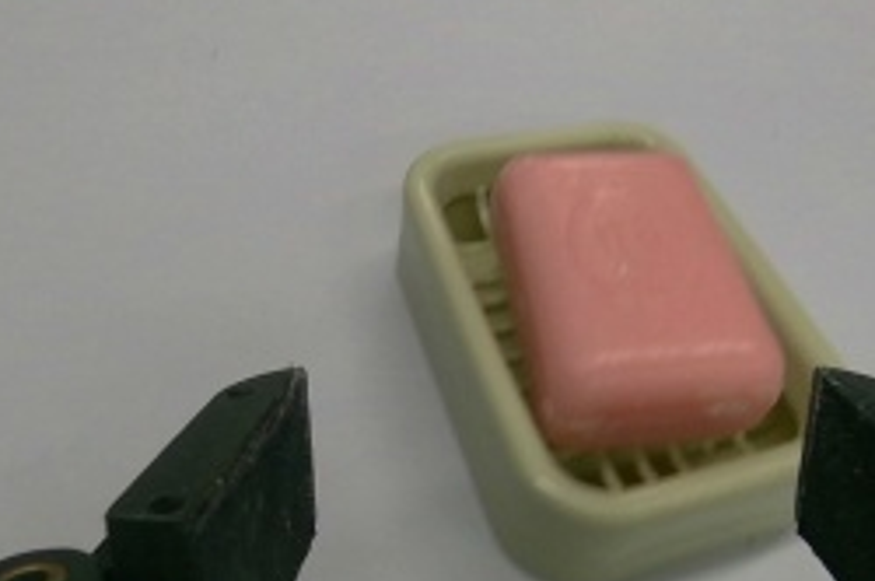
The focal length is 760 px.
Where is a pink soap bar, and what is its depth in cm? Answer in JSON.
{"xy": [649, 341], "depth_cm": 16.4}
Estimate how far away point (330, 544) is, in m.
0.175
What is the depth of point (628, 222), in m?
0.184
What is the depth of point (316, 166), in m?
0.252
